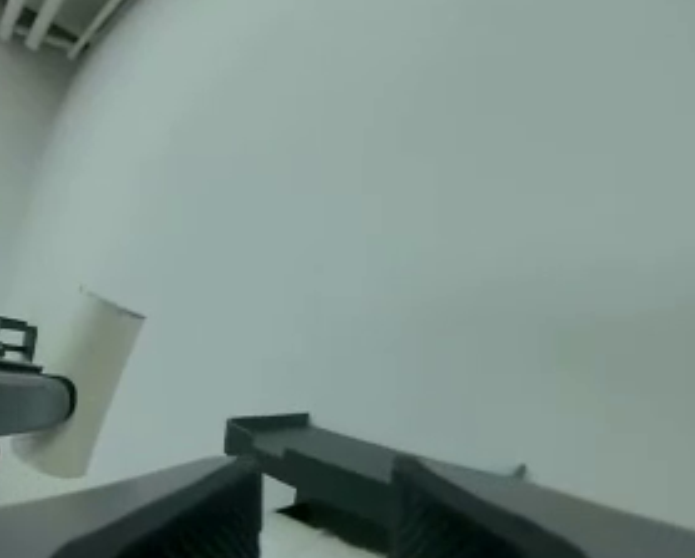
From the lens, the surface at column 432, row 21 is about 0.34 meters away.
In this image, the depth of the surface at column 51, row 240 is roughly 0.96 meters.
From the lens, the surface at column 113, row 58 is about 1.14 meters away.
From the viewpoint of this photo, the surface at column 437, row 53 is 0.33 meters away.
